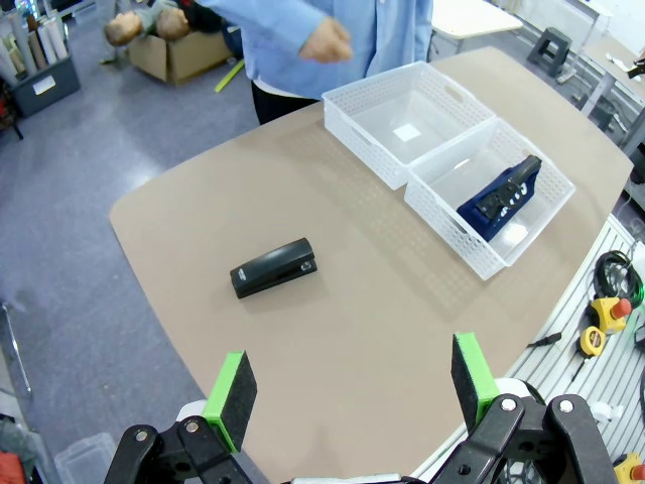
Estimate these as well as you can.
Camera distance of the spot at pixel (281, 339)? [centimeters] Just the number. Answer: 47.1
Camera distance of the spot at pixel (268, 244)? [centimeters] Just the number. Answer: 54.0
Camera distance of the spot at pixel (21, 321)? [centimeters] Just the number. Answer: 126.3
